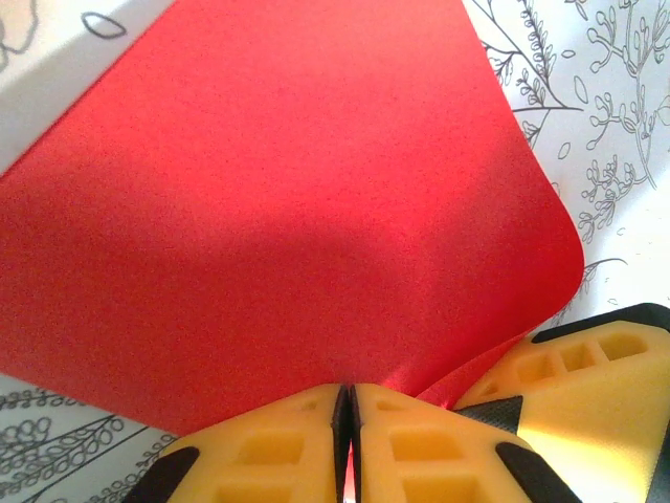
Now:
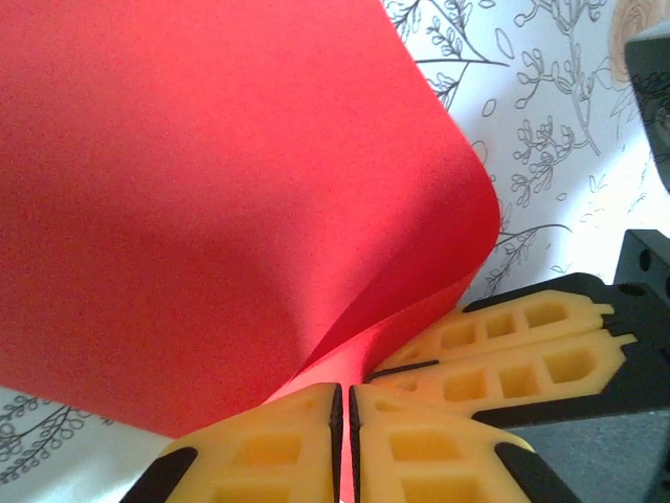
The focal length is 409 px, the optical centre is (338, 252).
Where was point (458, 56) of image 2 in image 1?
[541, 104]
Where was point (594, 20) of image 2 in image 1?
[658, 62]
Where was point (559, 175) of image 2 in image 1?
[620, 211]
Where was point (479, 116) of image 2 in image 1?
[556, 159]
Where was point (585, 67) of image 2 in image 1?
[648, 107]
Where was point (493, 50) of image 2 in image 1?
[571, 97]
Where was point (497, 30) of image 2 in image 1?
[575, 78]
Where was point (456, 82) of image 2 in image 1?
[538, 128]
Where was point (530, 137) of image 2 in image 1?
[597, 176]
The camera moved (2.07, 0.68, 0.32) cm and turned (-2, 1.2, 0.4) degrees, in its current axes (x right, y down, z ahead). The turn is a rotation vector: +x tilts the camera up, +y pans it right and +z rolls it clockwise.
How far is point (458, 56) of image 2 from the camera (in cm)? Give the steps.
In image 1: (541, 104)
Lens distortion: small
With the camera's turn undone = (541, 104) rotated by (2, -1.2, -0.4) degrees = (532, 88)
Parallax in x = 532 - 458 = 74 px
Pixels from centre = 532 - 338 = 194 px
Depth = (focal length × move right - pixels from centre × move ahead) / parallax = (409 × 2.07 - 194 × 0.32) / 74 = (846.63 - 62.08) / 74 = 784.55 / 74 = 10.6 cm
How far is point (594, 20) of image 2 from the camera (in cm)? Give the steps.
In image 1: (658, 62)
Lens distortion: small
With the camera's turn undone = (658, 62) rotated by (2, -1.2, -0.4) degrees = (648, 45)
Parallax in x = 648 - 594 = 54 px
Pixels from centre = 648 - 338 = 310 px
Depth = (focal length × move right - pixels from centre × move ahead) / parallax = (409 × 2.07 - 310 × 0.32) / 54 = (846.63 - 99.2) / 54 = 747.43 / 54 = 13.8 cm
